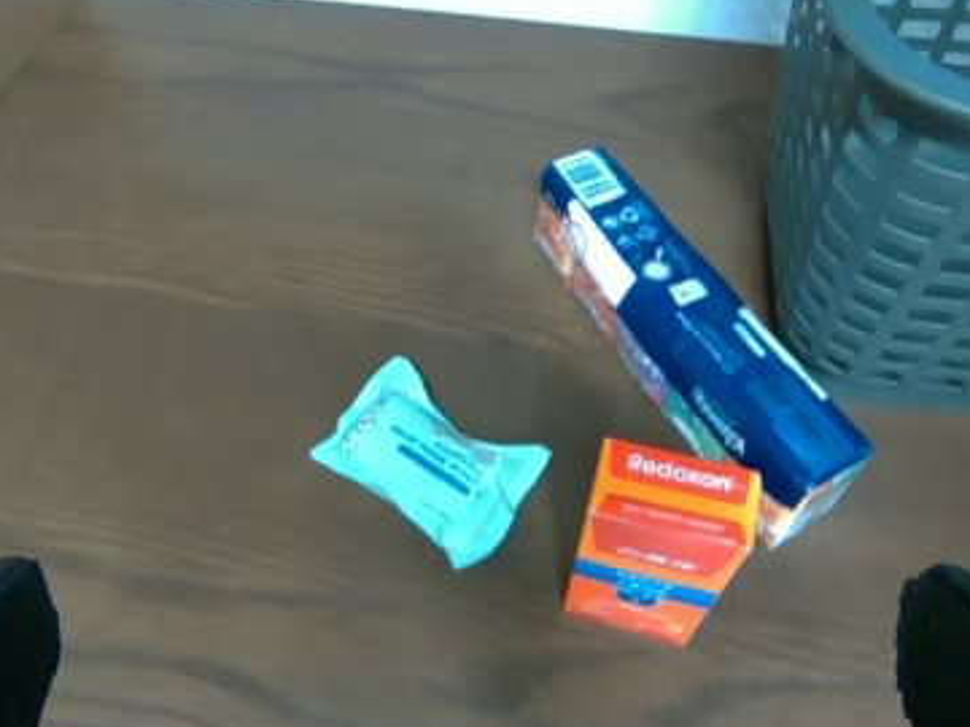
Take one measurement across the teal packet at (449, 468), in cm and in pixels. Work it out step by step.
Actual size ≈ 11.9 cm
Edge pixels: (357, 396), (512, 517)
Size in pixels = √((512 − 357)² + (517 − 396)²) = 197 px
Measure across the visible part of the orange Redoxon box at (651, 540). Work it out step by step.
Actual size ≈ 6.6 cm
Edge pixels: (586, 524), (741, 562)
Size in pixels = √((741 − 586)² + (562 − 524)²) = 160 px
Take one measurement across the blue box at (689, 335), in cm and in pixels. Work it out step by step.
Actual size ≈ 8.0 cm
Edge pixels: (636, 378), (738, 298)
Size in pixels = √((738 − 636)² + (378 − 298)²) = 130 px
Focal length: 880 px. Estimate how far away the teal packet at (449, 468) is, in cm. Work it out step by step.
Depth = focal length × actual size ÷ size in pixels = 880 × 11.9 ÷ 197 = 53.2 cm
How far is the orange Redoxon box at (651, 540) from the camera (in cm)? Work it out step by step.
Depth = focal length × actual size ÷ size in pixels = 880 × 6.6 ÷ 160 = 36.3 cm
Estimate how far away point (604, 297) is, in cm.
55.8
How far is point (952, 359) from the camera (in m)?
0.49
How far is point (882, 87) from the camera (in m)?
0.34
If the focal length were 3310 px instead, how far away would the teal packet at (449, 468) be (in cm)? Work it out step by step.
Depth = focal length × actual size ÷ size in pixels = 3310 × 11.9 ÷ 197 = 199.9 cm
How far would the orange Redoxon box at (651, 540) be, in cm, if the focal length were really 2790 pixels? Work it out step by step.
Depth = focal length × actual size ÷ size in pixels = 2790 × 6.6 ÷ 160 = 115.1 cm
